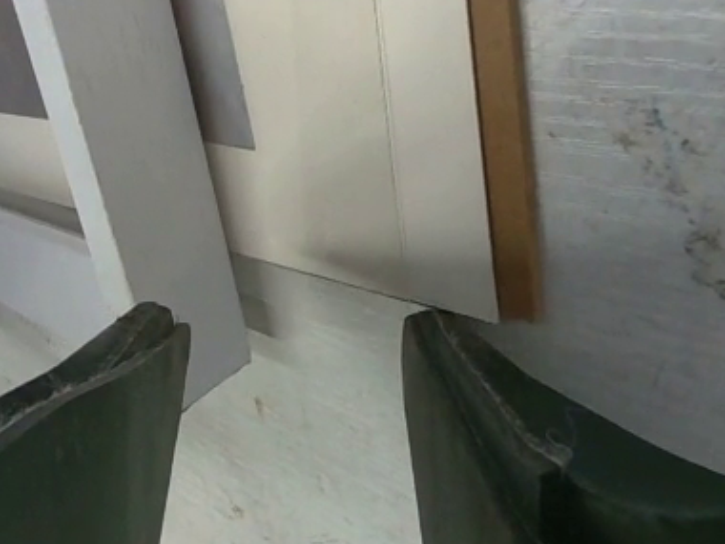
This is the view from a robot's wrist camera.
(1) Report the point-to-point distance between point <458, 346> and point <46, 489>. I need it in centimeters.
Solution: around 6.1 cm
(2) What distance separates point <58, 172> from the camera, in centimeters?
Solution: around 21.6 cm
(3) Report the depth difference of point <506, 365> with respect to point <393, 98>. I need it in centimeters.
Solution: around -2.1 cm
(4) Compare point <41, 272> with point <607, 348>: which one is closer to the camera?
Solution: point <607, 348>
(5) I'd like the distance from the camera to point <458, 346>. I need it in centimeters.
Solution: around 11.7 cm
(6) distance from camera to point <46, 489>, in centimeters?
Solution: around 7.3 cm
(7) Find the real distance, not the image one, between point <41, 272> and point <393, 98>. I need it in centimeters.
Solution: around 13.3 cm
